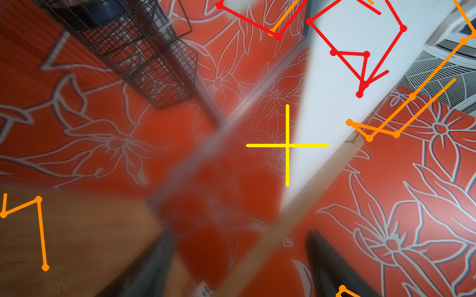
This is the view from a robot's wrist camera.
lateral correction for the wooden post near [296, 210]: right
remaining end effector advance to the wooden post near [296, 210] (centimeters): 12.7
